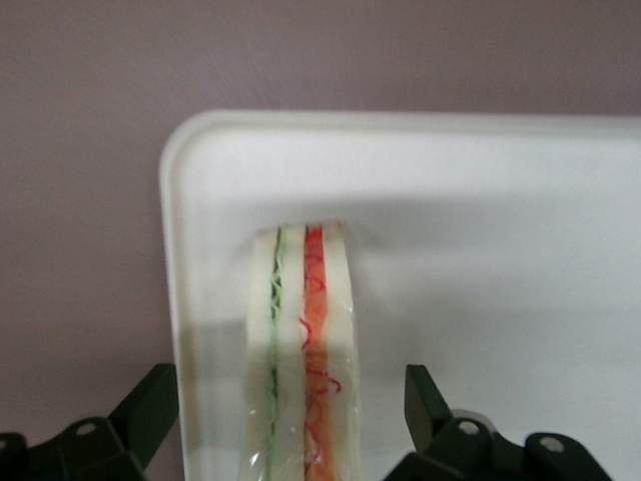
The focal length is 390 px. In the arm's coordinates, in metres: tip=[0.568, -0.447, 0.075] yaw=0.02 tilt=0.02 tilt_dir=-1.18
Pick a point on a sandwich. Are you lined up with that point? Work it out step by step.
Sandwich: pixel (301, 342)
Where the gripper would land: (294, 370)
Error right in the image ≈ 0.003 m
Error up in the image ≈ 0.010 m
Image right, in the arm's axes = (cos(yaw), sin(yaw)) = (cos(0.02), sin(0.02)) = (1.000, 0.020)
Image up, in the arm's axes = (-sin(yaw), cos(yaw)) = (-0.020, 1.000)
Move = error right × image right + error up × image up = 0.003 × (1.000, 0.020) + 0.010 × (-0.020, 1.000) = (0.003, 0.010) m
Goal = tip + move = (0.568, -0.447) + (0.003, 0.010) = (0.571, -0.437) m
Length of the move = √(0.003² + 0.010²) = 0.010 m
Lined up (within 0.02 m)? 0.010 < 0.02, so yes
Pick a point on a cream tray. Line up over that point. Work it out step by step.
Cream tray: pixel (501, 252)
Where the gripper would land: (294, 370)
Error right in the image ≈ 0.118 m
Error up in the image ≈ 0.035 m
Image right, in the arm's axes = (cos(yaw), sin(yaw)) = (cos(0.02), sin(0.02)) = (1.000, 0.020)
Image up, in the arm's axes = (-sin(yaw), cos(yaw)) = (-0.020, 1.000)
Move = error right × image right + error up × image up = 0.118 × (1.000, 0.020) + 0.035 × (-0.020, 1.000) = (0.117, 0.037) m
Goal = tip + move = (0.568, -0.447) + (0.117, 0.037) = (0.685, -0.410) m
Length of the move = √(0.117² + 0.037²) = 0.123 m
Already lined up (within 0.02 m)? 0.123 ≥ 0.02, so no
